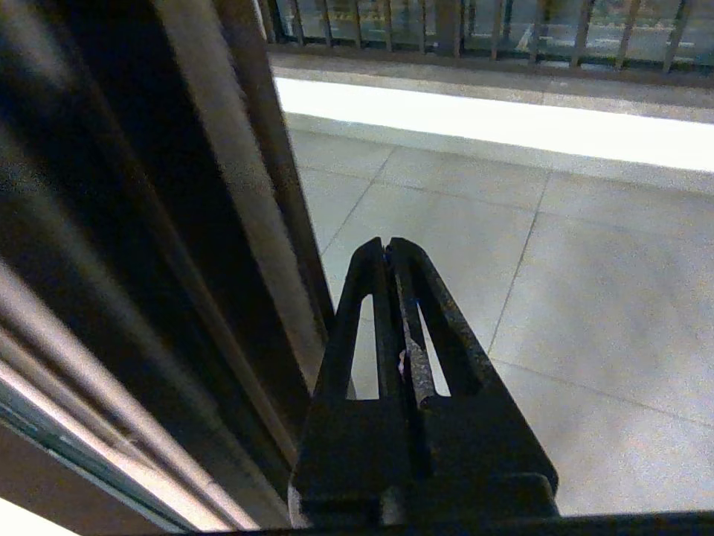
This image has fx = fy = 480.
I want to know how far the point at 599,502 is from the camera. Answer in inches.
Close to 37.9 in.
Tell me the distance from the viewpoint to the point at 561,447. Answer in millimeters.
It's about 1030 mm away.
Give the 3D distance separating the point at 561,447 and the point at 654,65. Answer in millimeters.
Straight line: 1153 mm.
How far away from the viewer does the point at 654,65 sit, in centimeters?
Approximately 142.5 cm.
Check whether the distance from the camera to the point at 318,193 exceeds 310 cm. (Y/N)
N
